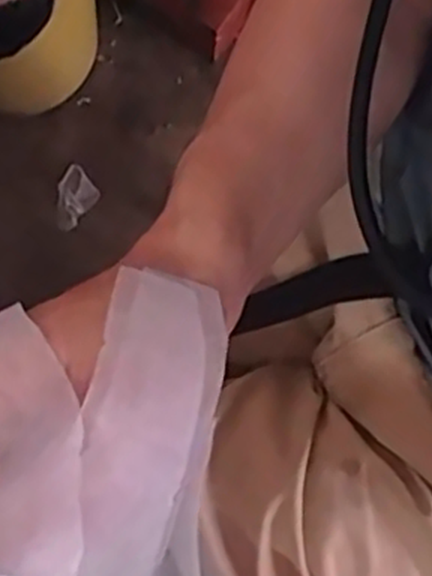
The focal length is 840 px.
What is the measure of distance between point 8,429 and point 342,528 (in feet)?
0.772

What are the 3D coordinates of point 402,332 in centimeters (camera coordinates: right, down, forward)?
(9.4, 2.2, 43.5)

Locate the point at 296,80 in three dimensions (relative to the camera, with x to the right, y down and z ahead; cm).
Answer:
(3.3, -8.7, 35.8)

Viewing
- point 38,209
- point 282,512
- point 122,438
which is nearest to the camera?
point 122,438

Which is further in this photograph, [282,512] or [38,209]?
[38,209]

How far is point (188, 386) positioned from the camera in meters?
0.258

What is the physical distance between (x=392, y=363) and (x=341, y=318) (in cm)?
3.4

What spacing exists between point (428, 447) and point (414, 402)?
0.079 feet

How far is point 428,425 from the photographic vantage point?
0.428 meters

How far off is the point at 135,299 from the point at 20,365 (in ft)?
0.136

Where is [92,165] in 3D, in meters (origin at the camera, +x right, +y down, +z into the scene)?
(-0.174, -0.172, 1.168)

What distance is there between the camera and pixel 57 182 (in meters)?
1.159

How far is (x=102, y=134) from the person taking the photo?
118.1 cm

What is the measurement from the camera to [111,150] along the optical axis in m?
1.176

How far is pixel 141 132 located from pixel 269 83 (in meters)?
0.843

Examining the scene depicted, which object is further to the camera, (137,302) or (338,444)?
(338,444)

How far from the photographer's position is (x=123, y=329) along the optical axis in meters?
0.256

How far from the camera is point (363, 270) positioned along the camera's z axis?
453 millimetres

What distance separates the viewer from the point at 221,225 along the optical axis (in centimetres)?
30.1

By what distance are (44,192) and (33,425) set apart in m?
0.940

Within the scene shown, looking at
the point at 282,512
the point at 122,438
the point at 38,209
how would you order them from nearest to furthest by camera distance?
the point at 122,438, the point at 282,512, the point at 38,209

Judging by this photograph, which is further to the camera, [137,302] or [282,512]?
[282,512]

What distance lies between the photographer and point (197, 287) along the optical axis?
10.93 inches
